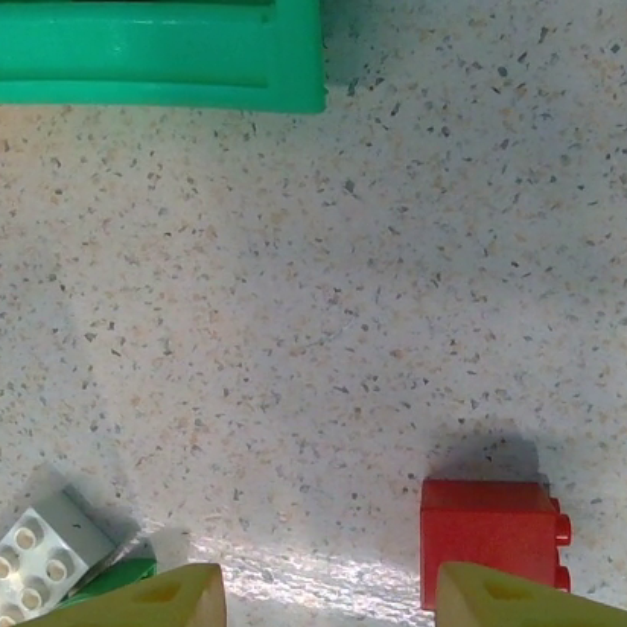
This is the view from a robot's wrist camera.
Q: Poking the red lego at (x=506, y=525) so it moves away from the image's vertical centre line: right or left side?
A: left
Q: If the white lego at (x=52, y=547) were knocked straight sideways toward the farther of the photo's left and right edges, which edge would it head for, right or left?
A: right
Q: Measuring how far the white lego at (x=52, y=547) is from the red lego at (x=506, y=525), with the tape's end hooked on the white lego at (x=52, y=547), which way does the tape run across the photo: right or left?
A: right
